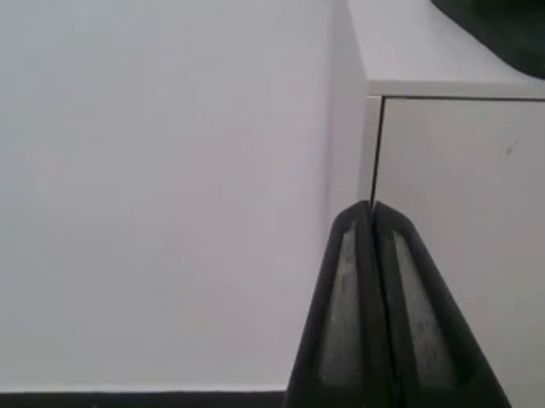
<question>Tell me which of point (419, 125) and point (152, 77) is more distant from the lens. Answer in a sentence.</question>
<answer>Between point (152, 77) and point (419, 125), the one that lies farther from the camera is point (152, 77).</answer>
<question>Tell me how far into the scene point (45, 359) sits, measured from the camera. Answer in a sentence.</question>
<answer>Along the camera's viewing axis, point (45, 359) is 715 millimeters out.</answer>
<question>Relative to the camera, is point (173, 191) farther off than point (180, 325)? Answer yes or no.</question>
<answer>no</answer>
